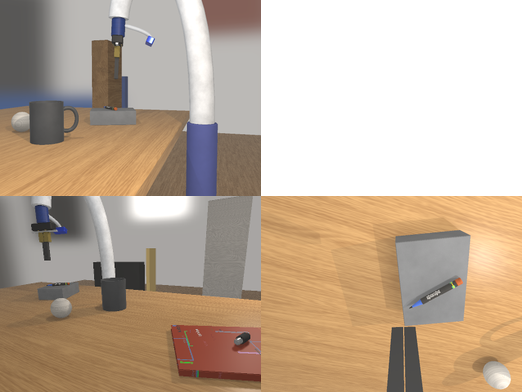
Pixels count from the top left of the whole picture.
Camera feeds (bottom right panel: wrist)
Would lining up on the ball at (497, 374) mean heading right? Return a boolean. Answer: true
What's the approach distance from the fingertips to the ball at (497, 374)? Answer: roughly 0.123 m
